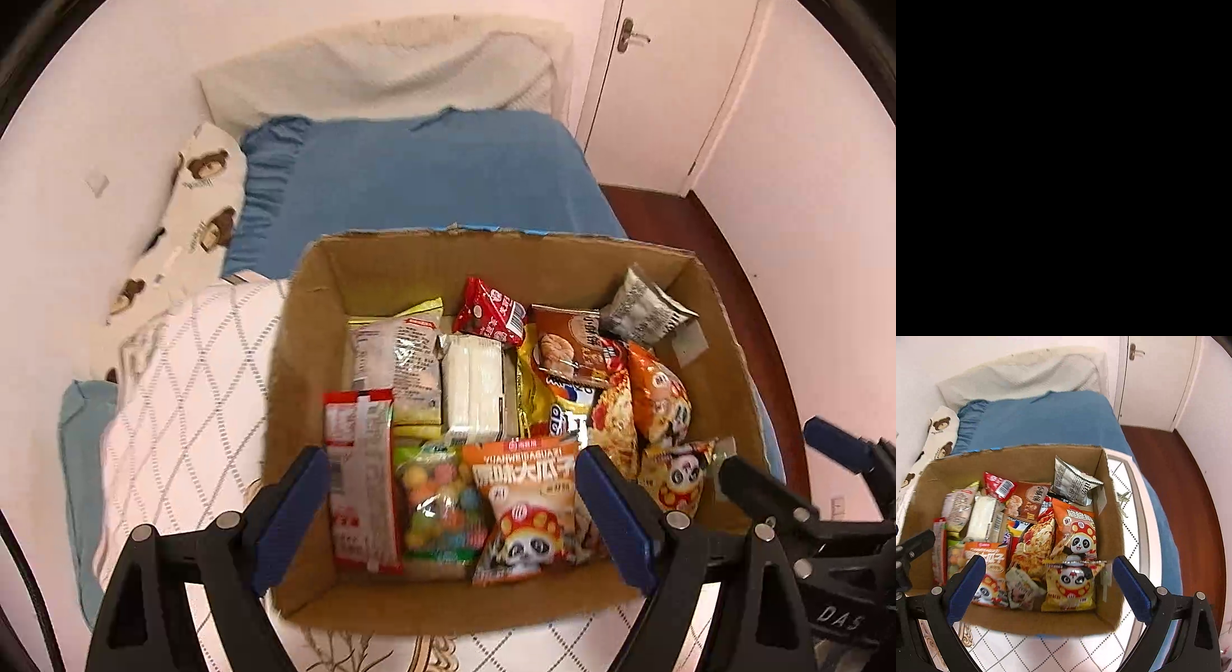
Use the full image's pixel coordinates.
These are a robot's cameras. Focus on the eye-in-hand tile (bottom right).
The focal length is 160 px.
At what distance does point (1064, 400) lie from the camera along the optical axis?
41.45 inches

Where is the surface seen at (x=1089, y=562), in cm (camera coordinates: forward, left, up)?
(20.5, -3.5, -7.8)

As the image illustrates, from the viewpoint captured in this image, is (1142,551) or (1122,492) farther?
(1122,492)

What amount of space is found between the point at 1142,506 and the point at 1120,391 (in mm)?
1503

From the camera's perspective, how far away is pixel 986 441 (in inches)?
35.90

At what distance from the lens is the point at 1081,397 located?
1.074 meters

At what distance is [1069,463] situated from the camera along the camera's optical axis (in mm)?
257

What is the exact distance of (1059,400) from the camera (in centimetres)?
105.8

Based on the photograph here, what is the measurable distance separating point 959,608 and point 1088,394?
1.432 m

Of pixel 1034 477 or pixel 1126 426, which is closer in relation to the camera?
pixel 1034 477

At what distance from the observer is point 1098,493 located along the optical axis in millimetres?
261

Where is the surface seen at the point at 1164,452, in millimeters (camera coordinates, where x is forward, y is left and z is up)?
(1430, -1099, 566)

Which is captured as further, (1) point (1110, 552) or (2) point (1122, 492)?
(2) point (1122, 492)

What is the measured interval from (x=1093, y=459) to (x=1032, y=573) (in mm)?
199

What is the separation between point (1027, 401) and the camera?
3.548 feet

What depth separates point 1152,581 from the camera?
0.217 meters

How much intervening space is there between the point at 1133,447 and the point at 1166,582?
149.6 centimetres
